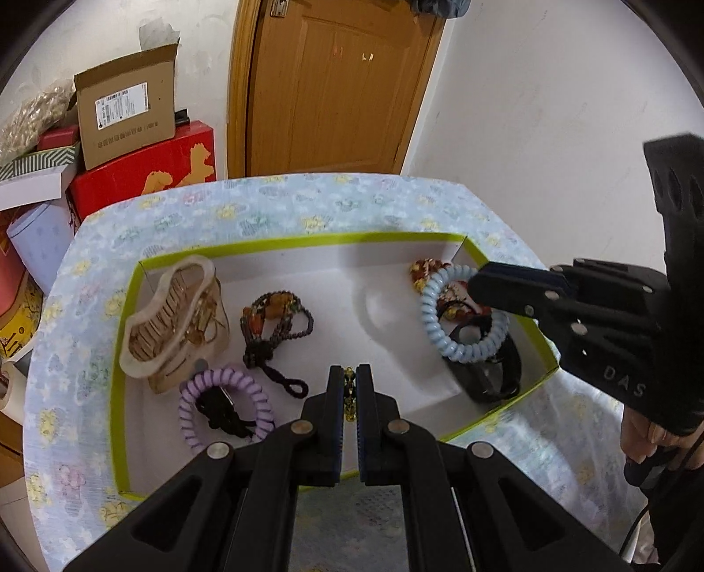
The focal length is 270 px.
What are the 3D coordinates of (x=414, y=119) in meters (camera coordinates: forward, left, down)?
(1.156, -0.316, -0.841)

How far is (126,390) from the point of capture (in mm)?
98

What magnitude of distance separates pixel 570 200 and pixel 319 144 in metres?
1.06

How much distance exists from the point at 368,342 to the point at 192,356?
0.356 feet

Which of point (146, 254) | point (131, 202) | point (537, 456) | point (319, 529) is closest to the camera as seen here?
point (319, 529)

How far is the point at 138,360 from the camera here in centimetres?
9.9

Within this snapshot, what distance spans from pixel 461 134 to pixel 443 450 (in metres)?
1.40

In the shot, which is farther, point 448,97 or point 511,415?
point 448,97

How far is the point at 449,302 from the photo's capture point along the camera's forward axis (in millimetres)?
200

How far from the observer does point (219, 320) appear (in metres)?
0.15

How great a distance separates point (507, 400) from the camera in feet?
0.48

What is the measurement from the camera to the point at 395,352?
0.17m

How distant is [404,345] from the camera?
0.18m

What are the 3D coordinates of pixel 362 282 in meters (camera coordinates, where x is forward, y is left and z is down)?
(0.212, -0.008, -0.003)

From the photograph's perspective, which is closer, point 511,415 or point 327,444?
point 327,444

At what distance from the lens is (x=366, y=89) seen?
870mm

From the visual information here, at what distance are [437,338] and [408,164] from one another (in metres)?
1.47

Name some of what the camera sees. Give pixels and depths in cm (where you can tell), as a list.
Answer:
- pale-blue spiral bracelet (458, 319)
- green-rimmed white tray (281, 241): 18.5 cm
